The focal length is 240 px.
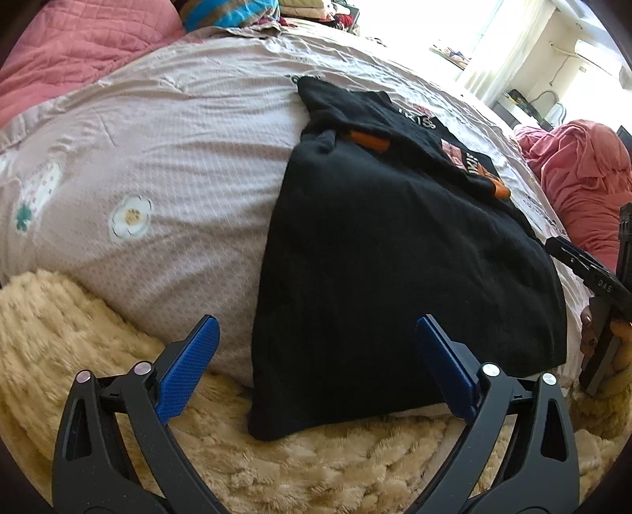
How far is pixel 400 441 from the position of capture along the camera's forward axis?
12.8 centimetres

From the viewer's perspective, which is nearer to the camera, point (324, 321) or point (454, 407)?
point (454, 407)

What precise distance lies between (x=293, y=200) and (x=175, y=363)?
0.10 meters

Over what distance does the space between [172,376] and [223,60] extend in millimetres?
486

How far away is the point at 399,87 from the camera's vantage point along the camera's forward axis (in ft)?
1.68

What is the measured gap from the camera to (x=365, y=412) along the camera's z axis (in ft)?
0.41

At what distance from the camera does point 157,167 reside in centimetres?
14.4

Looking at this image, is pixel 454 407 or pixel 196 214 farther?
pixel 196 214

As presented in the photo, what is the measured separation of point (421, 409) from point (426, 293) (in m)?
0.09

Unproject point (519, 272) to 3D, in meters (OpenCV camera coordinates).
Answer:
(0.236, 0.023, 0.207)

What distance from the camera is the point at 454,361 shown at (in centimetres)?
7.2

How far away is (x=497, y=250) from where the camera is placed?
0.20 m

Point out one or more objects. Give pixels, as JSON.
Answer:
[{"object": "cream fluffy blanket", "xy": [78, 316]}]

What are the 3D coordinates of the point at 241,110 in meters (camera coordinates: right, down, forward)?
(-0.081, -0.155, 0.226)

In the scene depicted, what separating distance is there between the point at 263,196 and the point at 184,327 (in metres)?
0.10

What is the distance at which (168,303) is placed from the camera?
0.12m

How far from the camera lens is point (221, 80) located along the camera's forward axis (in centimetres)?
26.5

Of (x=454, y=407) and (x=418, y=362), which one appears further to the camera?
(x=418, y=362)
